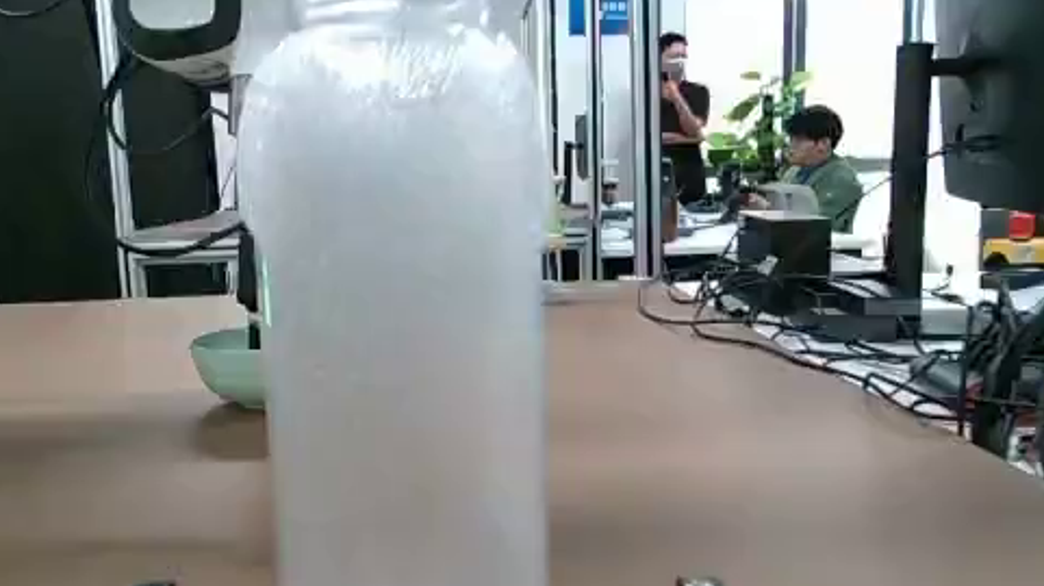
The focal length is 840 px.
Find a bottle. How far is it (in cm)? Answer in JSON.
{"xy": [396, 174], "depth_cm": 20.7}
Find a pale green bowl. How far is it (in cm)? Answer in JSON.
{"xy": [231, 370], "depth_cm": 66.1}
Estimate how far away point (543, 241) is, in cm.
23.4
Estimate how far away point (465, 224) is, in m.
0.21
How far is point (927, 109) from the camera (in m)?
0.94
